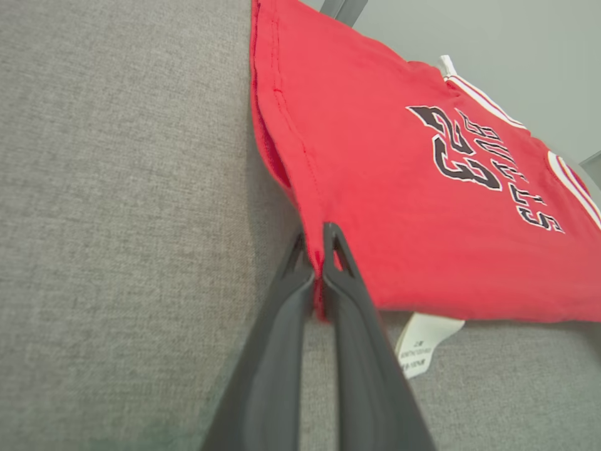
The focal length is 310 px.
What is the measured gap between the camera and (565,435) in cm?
18.1

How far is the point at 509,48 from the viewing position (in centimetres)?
64.0

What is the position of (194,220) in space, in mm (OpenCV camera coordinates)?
(-46, -2, 134)

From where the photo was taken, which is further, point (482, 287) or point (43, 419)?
point (482, 287)

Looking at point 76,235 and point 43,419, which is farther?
point 76,235

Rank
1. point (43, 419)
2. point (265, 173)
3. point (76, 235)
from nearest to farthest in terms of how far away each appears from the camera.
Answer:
point (43, 419)
point (76, 235)
point (265, 173)

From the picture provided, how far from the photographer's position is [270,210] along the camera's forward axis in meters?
0.153

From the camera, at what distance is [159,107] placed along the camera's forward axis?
6.05 inches

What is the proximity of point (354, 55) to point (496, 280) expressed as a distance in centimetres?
21.8

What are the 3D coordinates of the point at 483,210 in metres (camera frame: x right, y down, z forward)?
(0.134, -0.011, 0.219)

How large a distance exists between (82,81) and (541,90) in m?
0.966

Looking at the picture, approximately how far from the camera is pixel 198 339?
0.116m

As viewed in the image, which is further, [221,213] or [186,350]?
[221,213]

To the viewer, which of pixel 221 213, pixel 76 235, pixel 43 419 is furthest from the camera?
pixel 221 213

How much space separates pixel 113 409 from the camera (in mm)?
98

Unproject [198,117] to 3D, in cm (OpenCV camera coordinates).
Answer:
(-5.4, -5.7, 16.1)

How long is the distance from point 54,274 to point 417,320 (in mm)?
158

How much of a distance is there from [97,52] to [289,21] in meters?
0.159

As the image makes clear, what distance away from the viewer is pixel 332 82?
0.733 feet

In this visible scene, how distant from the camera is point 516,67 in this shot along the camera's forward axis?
26.70 inches

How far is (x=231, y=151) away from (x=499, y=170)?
0.252 m

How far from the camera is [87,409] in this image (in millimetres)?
95

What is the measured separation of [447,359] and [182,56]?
0.746 feet
